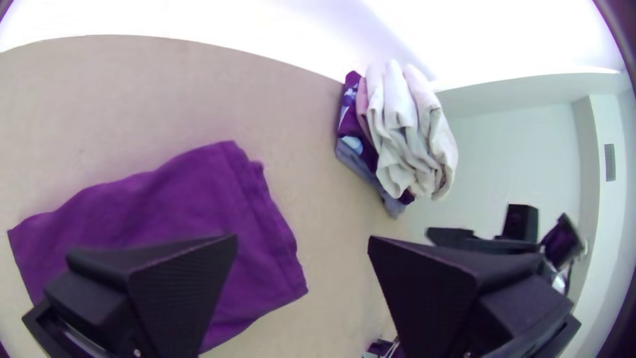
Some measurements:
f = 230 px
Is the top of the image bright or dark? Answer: The top of the image is very bright and looks overexposed.
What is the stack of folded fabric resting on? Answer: The stack of folded fabric is resting on the beige surface.
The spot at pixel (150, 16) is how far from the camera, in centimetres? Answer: about 18.3 centimeters
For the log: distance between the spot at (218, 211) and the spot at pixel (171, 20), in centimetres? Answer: about 25.6 centimeters
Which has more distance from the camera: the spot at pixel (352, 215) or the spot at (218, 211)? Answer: the spot at pixel (352, 215)
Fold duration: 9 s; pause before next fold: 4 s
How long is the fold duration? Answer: The fold duration is 9 s.
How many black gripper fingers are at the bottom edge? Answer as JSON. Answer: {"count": 2}
